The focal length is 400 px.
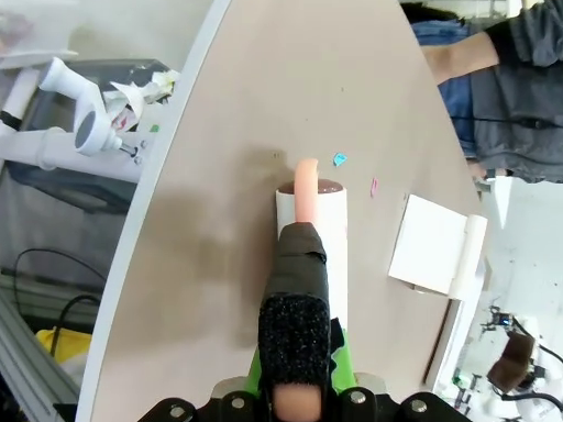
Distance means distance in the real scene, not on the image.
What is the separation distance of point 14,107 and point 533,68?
1103 millimetres

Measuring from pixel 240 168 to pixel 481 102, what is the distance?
0.597 m

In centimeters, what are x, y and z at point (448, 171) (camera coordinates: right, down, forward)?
(27.3, -6.5, 61.4)

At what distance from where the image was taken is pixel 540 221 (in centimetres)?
368.3

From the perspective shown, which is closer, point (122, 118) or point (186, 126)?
point (186, 126)

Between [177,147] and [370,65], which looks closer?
[177,147]

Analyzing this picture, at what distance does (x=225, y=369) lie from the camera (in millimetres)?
250

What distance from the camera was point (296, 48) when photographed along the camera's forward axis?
0.256 metres

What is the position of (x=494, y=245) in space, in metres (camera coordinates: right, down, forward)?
(2.315, 0.360, 3.908)

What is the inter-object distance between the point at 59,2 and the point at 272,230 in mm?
808

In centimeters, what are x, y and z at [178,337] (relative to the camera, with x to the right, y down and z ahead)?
(-5.8, 7.2, 21.3)

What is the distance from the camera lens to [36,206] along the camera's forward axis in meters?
0.886

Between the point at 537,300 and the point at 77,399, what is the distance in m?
4.243

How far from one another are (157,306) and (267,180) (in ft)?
0.344

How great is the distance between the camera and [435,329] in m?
0.747

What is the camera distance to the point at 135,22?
39.69 inches

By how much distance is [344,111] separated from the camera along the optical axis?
31.7 centimetres

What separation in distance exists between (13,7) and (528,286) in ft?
14.586

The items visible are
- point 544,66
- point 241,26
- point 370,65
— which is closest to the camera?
point 241,26

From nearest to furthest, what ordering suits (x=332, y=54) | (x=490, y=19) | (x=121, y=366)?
(x=121, y=366) → (x=332, y=54) → (x=490, y=19)

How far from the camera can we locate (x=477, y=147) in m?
0.712

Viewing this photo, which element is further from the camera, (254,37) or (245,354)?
(245,354)

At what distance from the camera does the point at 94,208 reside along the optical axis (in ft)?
3.255
